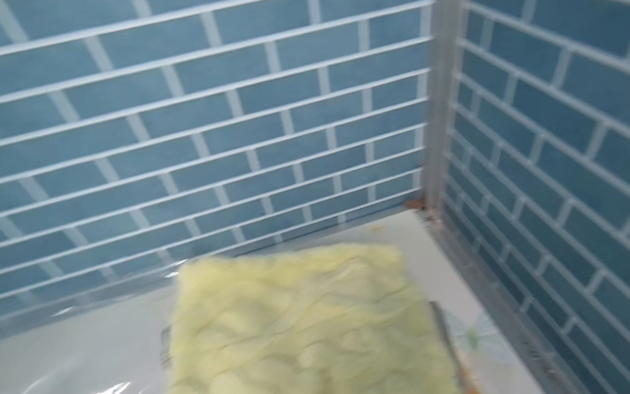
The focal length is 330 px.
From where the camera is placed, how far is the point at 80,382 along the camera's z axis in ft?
1.512

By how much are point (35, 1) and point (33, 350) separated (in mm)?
445

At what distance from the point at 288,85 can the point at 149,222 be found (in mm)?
291

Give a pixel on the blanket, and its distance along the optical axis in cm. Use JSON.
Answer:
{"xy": [312, 351], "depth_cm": 25.4}

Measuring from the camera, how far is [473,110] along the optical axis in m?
0.484

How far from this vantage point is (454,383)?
9.45 inches

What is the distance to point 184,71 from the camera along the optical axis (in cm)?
44.5

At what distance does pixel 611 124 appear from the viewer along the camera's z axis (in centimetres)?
29.4

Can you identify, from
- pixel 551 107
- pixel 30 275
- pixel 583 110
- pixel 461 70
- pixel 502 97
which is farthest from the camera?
pixel 30 275

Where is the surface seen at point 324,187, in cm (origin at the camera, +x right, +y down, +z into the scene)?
(2.0, -1.2, 58.1)

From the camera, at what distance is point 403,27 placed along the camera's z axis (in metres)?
0.483

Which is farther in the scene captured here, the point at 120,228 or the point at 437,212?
the point at 437,212

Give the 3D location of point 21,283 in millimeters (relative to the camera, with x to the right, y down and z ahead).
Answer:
(-459, 131, 545)

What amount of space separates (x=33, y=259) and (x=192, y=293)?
38.4 cm

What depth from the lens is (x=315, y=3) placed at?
443mm

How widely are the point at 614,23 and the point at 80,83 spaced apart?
0.538m

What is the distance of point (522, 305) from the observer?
1.512ft
